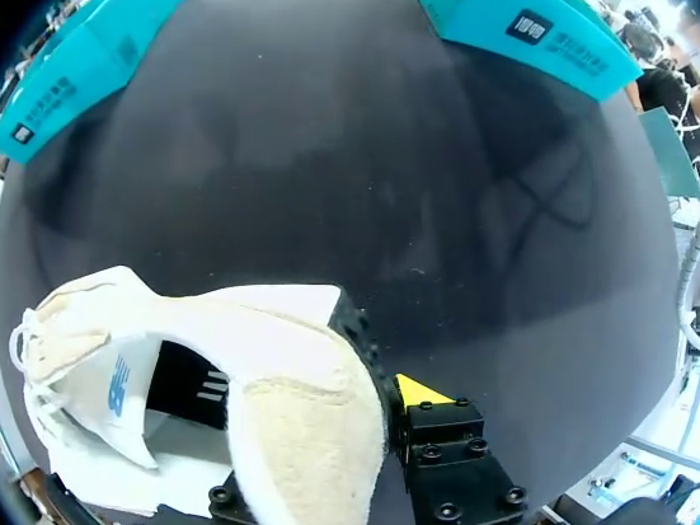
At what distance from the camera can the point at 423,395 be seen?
3.76 inches

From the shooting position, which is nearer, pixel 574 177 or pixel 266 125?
pixel 266 125

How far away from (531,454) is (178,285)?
39.4 centimetres

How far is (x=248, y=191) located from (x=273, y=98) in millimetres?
97

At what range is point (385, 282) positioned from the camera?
19.8cm

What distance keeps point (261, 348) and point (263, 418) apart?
0.059 feet

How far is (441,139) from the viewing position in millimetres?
216

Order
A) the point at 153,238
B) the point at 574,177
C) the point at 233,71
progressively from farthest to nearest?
the point at 574,177 > the point at 233,71 > the point at 153,238

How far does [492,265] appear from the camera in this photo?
0.207 meters

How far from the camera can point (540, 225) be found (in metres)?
0.216

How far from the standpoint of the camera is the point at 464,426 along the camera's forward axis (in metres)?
0.070

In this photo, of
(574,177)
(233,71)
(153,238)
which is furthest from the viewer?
(574,177)

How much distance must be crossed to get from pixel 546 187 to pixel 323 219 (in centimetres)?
23.7

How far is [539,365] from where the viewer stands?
0.200 m

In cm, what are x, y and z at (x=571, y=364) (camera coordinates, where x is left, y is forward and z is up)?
(-24.2, 20.3, -10.9)

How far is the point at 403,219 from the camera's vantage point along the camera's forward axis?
0.671ft

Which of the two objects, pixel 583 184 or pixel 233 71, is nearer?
pixel 233 71

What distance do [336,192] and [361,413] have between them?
0.169 meters

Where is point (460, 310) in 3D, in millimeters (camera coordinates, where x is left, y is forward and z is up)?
(-89, 200, -38)

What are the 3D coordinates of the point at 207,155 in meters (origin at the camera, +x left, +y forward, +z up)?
(0.126, 0.198, 0.095)

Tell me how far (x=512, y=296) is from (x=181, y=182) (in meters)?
0.311

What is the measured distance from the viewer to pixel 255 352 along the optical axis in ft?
0.202
